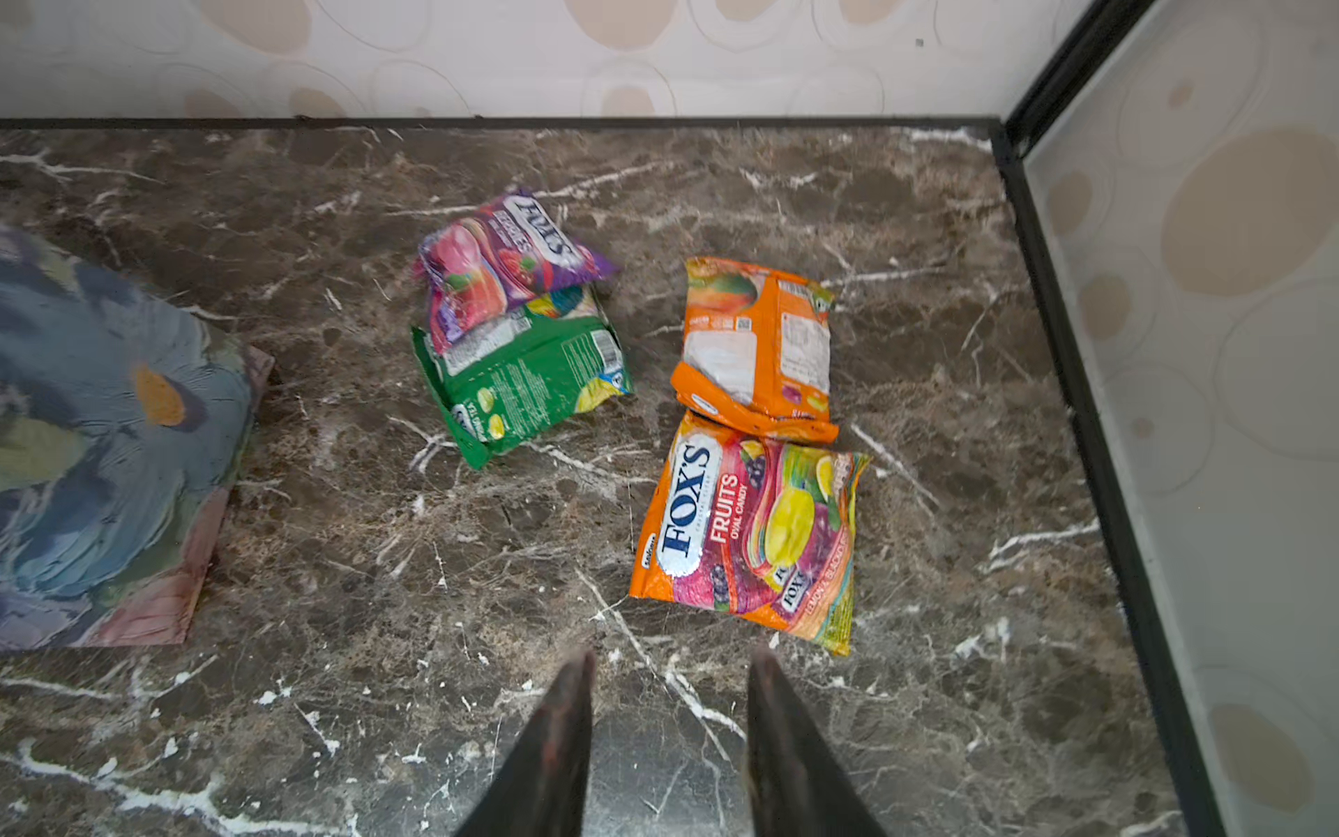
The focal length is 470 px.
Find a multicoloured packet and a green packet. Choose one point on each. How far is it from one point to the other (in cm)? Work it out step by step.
Multicoloured packet: at (746, 542), depth ≈ 32.1 cm
Green packet: at (532, 370), depth ≈ 35.5 cm
Offset in the image plane ≈ 19.3 cm
Depth offset = 35.5 - 32.1 = 3.4 cm
Total distance = sqrt(offset in the image plane^2 + depth offset^2) = sqrt(19.3^2 + 3.4^2) = 19.6 cm
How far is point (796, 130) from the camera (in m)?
0.481
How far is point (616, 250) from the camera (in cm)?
43.5
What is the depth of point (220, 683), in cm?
32.1
